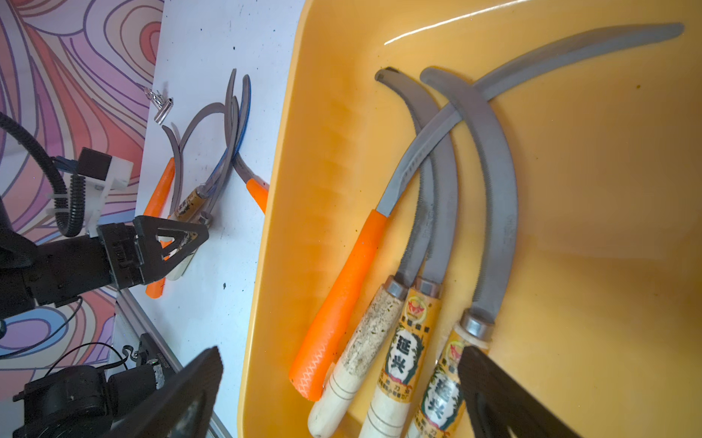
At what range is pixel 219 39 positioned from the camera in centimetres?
38.3

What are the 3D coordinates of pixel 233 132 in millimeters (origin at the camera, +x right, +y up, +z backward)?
(-160, 109, -337)

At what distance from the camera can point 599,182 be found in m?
0.14

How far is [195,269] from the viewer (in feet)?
1.24

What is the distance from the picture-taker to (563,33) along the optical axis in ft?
0.48

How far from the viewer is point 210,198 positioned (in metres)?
0.36

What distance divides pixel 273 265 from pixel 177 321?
33.3 centimetres

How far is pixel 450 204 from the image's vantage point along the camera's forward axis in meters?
0.17

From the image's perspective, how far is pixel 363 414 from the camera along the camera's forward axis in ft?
0.67

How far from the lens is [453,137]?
0.580 ft

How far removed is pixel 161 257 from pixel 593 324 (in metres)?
0.36

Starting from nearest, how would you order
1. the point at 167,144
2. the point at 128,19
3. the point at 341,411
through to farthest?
1. the point at 341,411
2. the point at 167,144
3. the point at 128,19

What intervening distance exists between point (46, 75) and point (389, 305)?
2.373 ft

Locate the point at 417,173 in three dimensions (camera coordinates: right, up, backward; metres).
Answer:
(0.049, 0.032, -0.189)

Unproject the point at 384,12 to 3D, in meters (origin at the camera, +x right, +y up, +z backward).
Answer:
(0.024, 0.143, -0.188)

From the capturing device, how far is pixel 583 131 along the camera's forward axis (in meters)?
0.14

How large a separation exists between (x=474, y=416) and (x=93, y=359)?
0.86 m

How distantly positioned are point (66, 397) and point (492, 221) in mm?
530

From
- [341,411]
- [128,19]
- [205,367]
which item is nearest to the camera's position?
[205,367]

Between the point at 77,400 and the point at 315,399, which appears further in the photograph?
the point at 77,400

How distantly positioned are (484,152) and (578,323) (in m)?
0.10

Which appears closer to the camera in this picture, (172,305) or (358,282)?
(358,282)

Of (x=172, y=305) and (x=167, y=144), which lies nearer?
(x=172, y=305)
